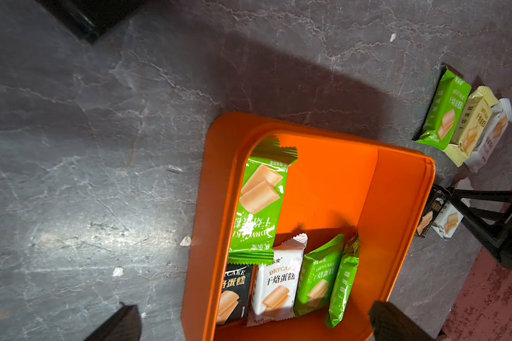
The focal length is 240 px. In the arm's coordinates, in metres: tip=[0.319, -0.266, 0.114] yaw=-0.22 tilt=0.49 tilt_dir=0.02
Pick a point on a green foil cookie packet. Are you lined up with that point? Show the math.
Green foil cookie packet: at (453, 91)
Where the gripper would land: (215, 244)
Offset right in the picture ≈ 0.280 m
Offset up in the picture ≈ 0.070 m
Picture right, in the arm's axes = (cos(yaw), sin(yaw)) = (cos(-0.22), sin(-0.22)) = (0.976, -0.218)
Picture up, in the arm's axes = (-sin(yaw), cos(yaw)) = (0.218, 0.976)
Move = offset right · picture right + offset up · picture up = 0.280 · (0.976, -0.218) + 0.070 · (0.218, 0.976) = (0.289, 0.007) m
Goal = tip + move = (0.319, -0.266) + (0.289, 0.007) = (0.608, -0.259) m
Distance to move = √(0.289² + 0.007²) = 0.289 m
Lined up (within 0.02 m)? 0.289 ≥ 0.02, so no
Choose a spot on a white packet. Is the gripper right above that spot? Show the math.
White packet: at (501, 112)
Where the gripper would land: (215, 244)
Offset right in the picture ≈ 0.407 m
Offset up in the picture ≈ 0.043 m
Picture right, in the arm's axes = (cos(yaw), sin(yaw)) = (cos(-0.22), sin(-0.22)) = (0.976, -0.218)
Picture up, in the arm's axes = (-sin(yaw), cos(yaw)) = (0.218, 0.976)
Move = offset right · picture right + offset up · picture up = 0.407 · (0.976, -0.218) + 0.043 · (0.218, 0.976) = (0.407, -0.047) m
Goal = tip + move = (0.319, -0.266) + (0.407, -0.047) = (0.726, -0.313) m
Distance to move = √(0.407² + (-0.047)²) = 0.410 m
Lined up (within 0.02 m)? 0.410 ≥ 0.02, so no
